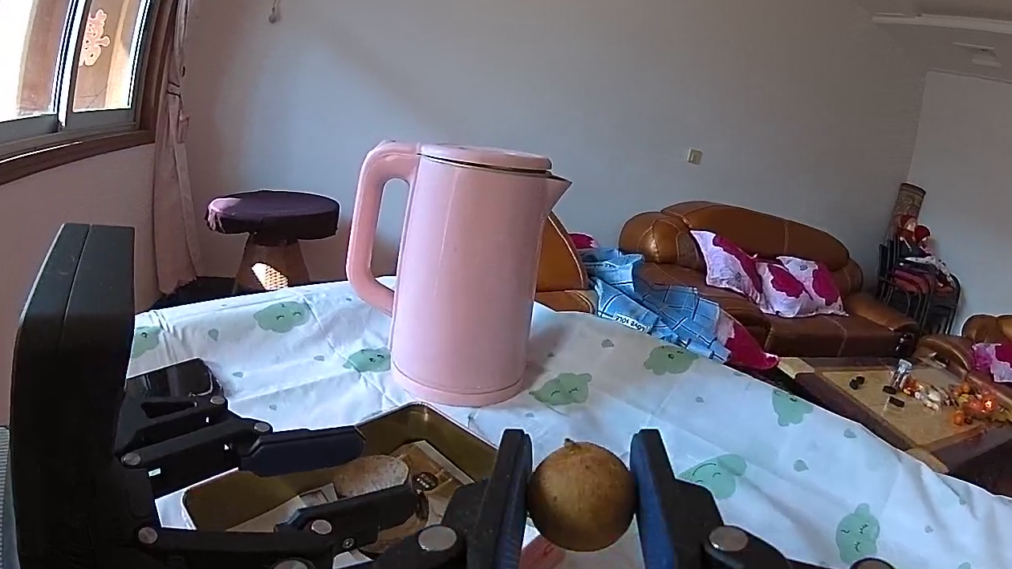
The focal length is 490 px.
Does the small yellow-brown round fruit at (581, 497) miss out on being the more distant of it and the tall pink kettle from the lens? yes
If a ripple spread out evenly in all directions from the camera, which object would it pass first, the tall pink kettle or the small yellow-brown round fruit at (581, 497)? the small yellow-brown round fruit
